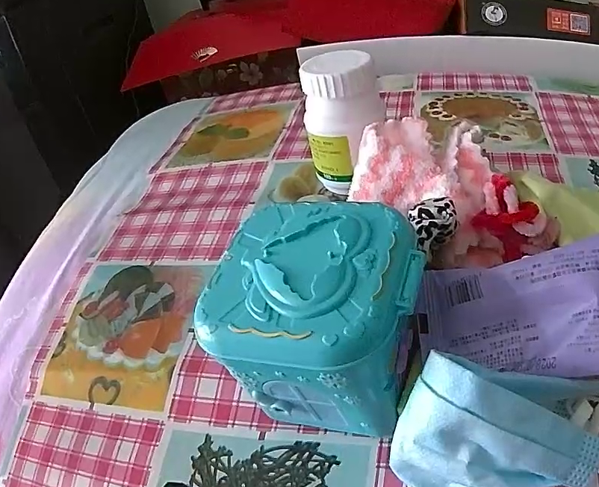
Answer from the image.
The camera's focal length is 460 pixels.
Prompt: Which one's further back, point [598, 96] or point [384, 467]?
Response: Point [598, 96].

Prompt: Work out how far point [453, 132] is from point [252, 312].
Response: Approx. 19.1 cm.

Prompt: For the log: distance between point [556, 369] and point [287, 184]?
Response: Approx. 27.3 cm.

Prompt: whats closer to the camera point [556, 369] or point [453, 132]
Response: Point [556, 369].

Prompt: how far point [255, 363] from point [384, 467]
Response: Approx. 8.4 cm.

Prompt: How much further from the lens than point [255, 363] is point [287, 184]?
Response: Approx. 22.0 cm.

Prompt: Check: point [252, 312] nearer than 10 cm to camera?
Response: No.

